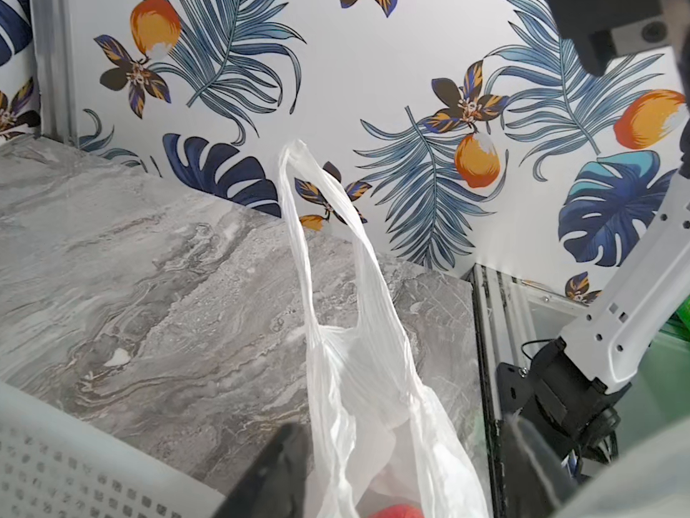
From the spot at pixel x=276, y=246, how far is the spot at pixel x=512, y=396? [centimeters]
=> 38.3
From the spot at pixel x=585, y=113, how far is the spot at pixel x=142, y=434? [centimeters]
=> 64.6
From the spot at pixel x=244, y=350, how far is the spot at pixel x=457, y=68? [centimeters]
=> 44.8
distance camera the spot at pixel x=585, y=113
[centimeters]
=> 56.0
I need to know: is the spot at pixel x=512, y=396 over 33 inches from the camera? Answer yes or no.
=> No.
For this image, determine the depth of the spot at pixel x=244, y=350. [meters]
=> 0.504
